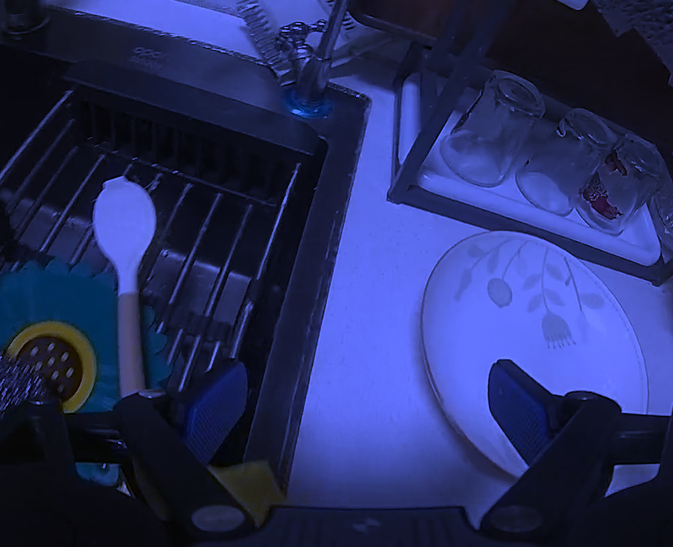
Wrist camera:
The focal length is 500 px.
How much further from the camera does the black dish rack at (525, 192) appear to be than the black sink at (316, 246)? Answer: 3.4 inches.
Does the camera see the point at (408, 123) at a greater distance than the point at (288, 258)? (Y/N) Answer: Y.
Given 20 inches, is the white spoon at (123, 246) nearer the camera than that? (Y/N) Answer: Y.
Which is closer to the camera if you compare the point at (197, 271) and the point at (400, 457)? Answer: The point at (400, 457).
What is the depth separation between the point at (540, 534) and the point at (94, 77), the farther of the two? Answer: 12.5 inches.
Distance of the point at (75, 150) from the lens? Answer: 16.1 inches.
